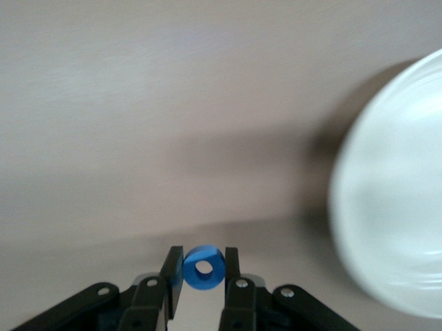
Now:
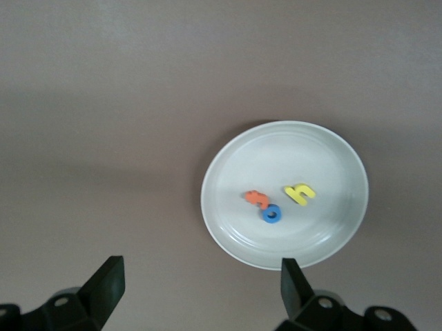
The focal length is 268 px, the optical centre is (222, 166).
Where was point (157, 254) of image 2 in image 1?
out of view
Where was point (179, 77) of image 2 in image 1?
[243, 30]
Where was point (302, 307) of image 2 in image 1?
on the gripper
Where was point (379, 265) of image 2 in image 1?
out of view
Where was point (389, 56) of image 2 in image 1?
out of view
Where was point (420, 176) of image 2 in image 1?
out of view
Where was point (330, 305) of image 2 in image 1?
on the gripper
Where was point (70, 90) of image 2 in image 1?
[67, 99]
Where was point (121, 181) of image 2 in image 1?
[177, 231]
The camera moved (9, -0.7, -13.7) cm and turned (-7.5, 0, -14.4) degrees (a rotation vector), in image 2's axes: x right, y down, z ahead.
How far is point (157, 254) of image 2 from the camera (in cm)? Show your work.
Match in image 1: out of view, so can't triangulate
Depth ≈ 38.5 cm
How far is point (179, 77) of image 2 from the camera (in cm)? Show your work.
Match in image 1: (243, 30)
Lens distortion: small
With the camera's turn undone = (243, 30) rotated by (7.5, 0, 14.4) degrees = (285, -7)
Parallax in x = 285 - 179 = 106 px
Pixels from centre = 285 - 222 = 63 px
Depth = (focal length × move right - pixels from centre × move ahead) / parallax = (268 × 9 - 63 × (-13.7)) / 106 = (2412 - (-863.1)) / 106 = 3275.1 / 106 = 30.9 cm
